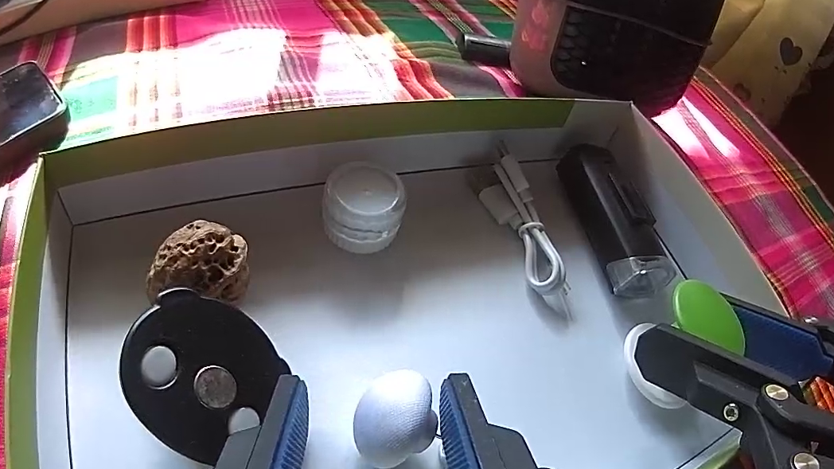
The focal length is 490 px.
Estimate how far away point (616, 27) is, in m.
0.201
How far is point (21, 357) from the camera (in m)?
0.093
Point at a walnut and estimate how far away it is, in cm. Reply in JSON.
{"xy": [197, 259], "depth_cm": 12.1}
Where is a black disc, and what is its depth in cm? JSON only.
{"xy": [197, 369], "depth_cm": 10.6}
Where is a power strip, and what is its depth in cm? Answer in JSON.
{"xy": [54, 1], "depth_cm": 22.8}
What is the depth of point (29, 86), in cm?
18.5
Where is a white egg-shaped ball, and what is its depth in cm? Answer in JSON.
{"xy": [395, 423], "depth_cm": 10.8}
